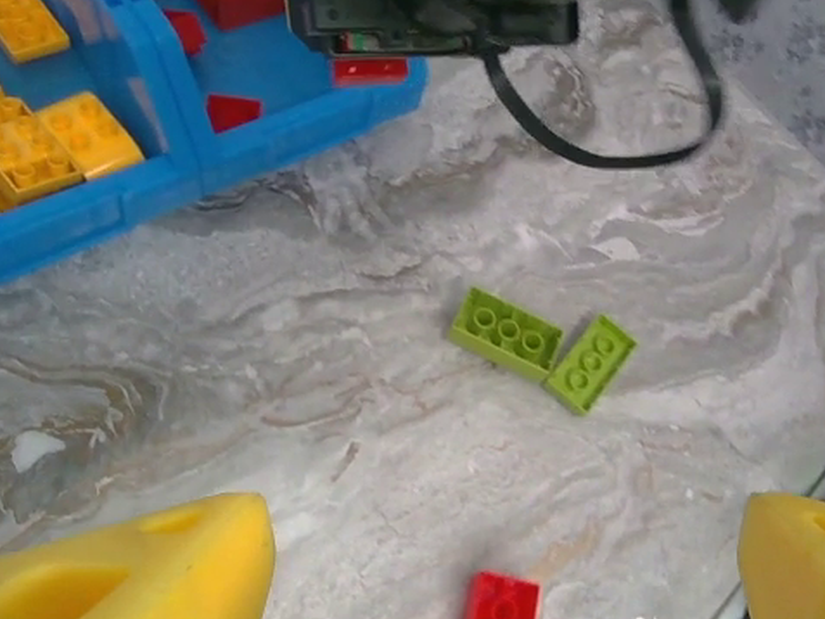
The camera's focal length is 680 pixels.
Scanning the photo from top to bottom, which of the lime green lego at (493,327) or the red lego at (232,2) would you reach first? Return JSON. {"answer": "the red lego"}
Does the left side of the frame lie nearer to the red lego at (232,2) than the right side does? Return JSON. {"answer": "yes"}
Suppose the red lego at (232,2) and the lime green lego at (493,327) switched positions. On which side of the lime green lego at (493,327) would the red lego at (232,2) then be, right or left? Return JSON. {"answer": "right"}
